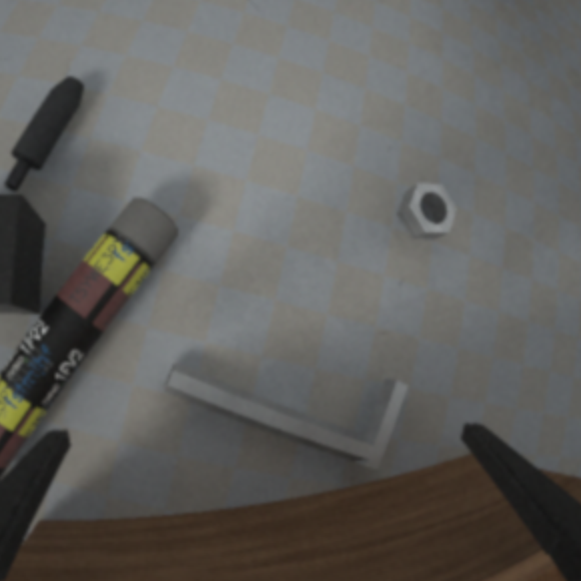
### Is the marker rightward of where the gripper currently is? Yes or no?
No.

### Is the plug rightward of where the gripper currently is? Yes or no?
No.

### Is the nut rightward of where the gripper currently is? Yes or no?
Yes.

